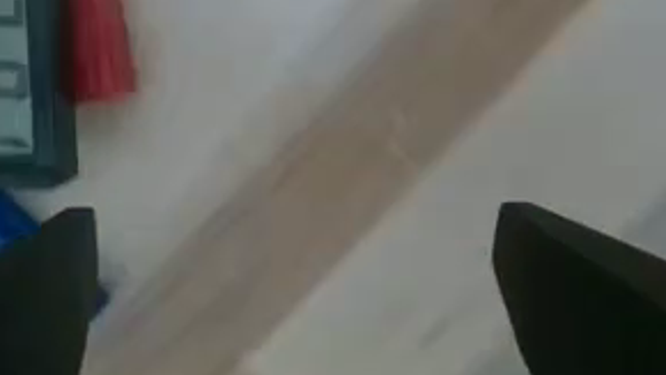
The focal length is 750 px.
Query: For this image, determine the depth of point column 568, row 129. (Unit: cm) Tell me briefly.
Result: Point column 568, row 129 sits 19.1 centimeters from the camera.
Query: For this image, determine the depth of point column 497, row 70. (Unit: cm) Tell me briefly.
Result: Point column 497, row 70 sits 18.8 centimeters from the camera.
Query: For this image, determine the depth of point column 515, row 54. (Unit: cm) Tell me briefly.
Result: Point column 515, row 54 sits 18.7 centimeters from the camera.
Query: For this image, determine the depth of point column 430, row 189. (Unit: cm) Tell me briefly.
Result: Point column 430, row 189 sits 19.8 centimeters from the camera.
Query: For this image, determine the depth of point column 33, row 309. (Unit: cm) Tell me briefly.
Result: Point column 33, row 309 sits 7.8 centimeters from the camera.
